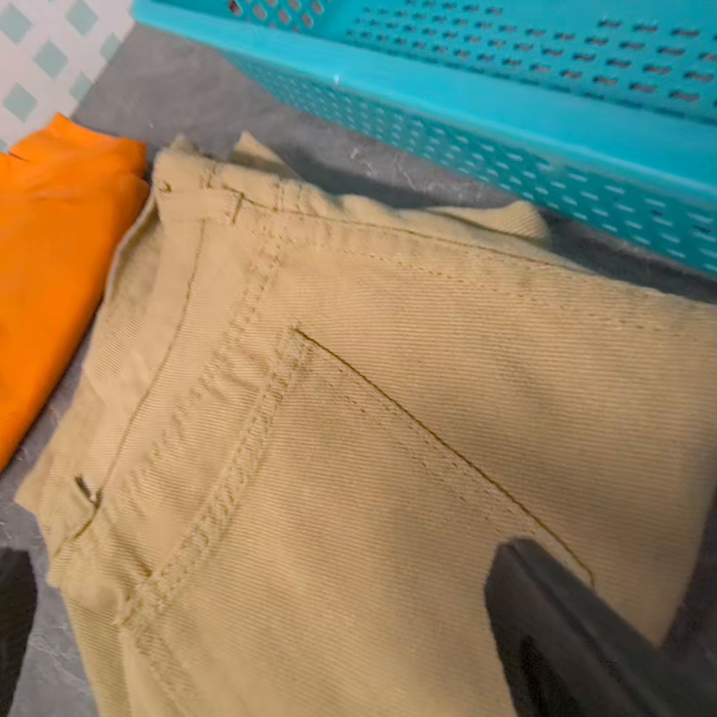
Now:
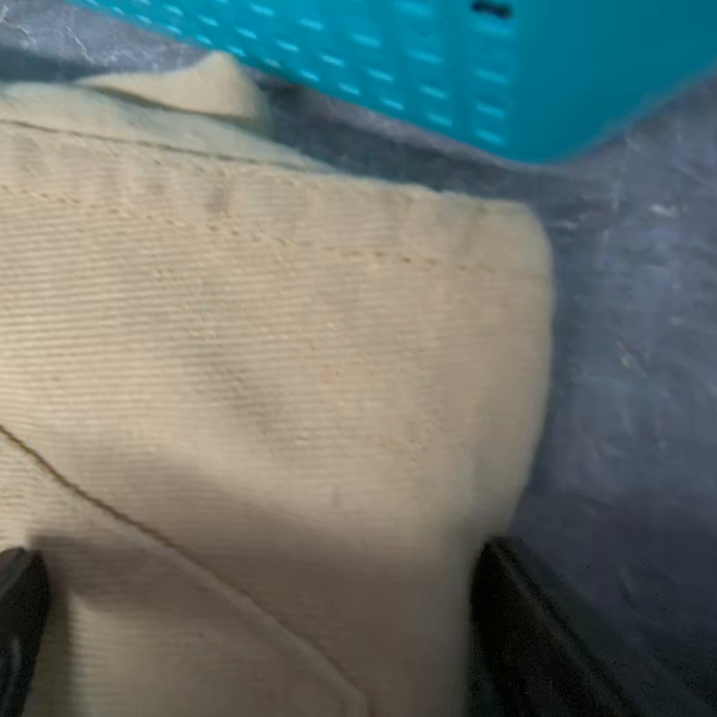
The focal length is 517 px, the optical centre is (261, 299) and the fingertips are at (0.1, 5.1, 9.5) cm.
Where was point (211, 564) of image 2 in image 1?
[494, 478]
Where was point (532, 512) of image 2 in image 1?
out of view
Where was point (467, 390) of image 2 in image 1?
[673, 406]
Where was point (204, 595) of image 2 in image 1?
[488, 496]
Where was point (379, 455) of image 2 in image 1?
[611, 433]
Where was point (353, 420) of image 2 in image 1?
[597, 411]
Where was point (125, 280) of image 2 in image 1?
[466, 316]
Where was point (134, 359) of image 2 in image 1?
[468, 356]
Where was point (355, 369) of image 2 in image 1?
[601, 383]
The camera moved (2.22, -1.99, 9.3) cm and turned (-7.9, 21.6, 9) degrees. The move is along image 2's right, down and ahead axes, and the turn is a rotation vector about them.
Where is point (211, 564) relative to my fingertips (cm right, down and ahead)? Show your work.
Match in image 1: (494, 478)
Lens distortion: small
Corrected for the turn = (494, 478) rotated by (7.9, -21.6, -9) degrees = (298, 369)
Disparity in y = 369 - 564 = -195 px
Pixels from centre = 369 - 299 = 70 px
Depth = (focal length * move down - pixels from centre * move ahead) / disparity = (517 * (-1.99) - 70 * 9.3) / (-195) = (-1028.83 - 651) / (-195) = -1679.83 / (-195) = 8.6 cm
Right of the camera ≈ -0.8 cm
Down from the camera ≈ 4.1 cm
From the fingertips = (right, down, depth) - fingertips = (-0.8, 4.1, 8.6) - (0.1, 5.1, 9.5) = (-0.9, -1.0, -0.9) cm
Between the fingers? maybe
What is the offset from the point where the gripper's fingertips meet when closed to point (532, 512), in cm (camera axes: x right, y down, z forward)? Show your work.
Match in image 1: out of view, so can't triangulate
Depth by eye ≈ 10.2 cm
Right of the camera ≈ 5.3 cm
Down from the camera ≈ 3.9 cm
From the fingertips = (right, down, depth) - fingertips = (5.3, 3.9, 10.2) - (0.1, 5.1, 9.5) = (5.2, -1.2, 0.7) cm
Between the fingers? no
